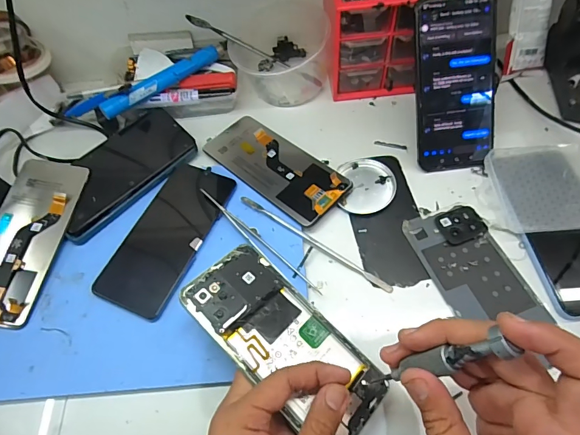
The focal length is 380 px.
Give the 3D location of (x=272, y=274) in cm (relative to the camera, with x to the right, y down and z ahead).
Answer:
(-1.4, 4.8, 32.0)

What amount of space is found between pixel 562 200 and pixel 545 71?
19.9cm

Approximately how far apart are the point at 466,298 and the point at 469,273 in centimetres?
2.6

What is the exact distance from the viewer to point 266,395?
0.249 meters

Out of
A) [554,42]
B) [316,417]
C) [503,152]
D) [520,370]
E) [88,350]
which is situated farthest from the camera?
[554,42]

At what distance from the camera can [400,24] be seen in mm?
403

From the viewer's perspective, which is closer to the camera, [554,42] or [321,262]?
[321,262]

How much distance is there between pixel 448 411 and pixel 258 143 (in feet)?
1.036

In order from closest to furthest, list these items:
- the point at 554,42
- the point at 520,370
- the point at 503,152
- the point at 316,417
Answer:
the point at 520,370
the point at 316,417
the point at 503,152
the point at 554,42

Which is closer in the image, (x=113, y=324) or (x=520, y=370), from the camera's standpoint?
(x=520, y=370)

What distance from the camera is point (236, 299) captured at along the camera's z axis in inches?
11.87

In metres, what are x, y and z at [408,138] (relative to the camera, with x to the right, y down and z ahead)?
(0.133, -0.089, 0.427)

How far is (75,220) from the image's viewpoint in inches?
14.92

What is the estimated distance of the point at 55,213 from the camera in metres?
0.377

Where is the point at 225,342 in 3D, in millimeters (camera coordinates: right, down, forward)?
(-47, 91, 281)

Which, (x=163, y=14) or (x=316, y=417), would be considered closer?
(x=316, y=417)

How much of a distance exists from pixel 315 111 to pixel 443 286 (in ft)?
0.824

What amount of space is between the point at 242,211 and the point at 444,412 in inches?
9.65

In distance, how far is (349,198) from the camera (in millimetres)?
396

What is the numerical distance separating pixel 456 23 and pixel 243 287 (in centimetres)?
32.1

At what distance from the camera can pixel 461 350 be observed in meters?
0.209

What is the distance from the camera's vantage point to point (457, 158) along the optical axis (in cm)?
39.9

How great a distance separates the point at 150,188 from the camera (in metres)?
0.400
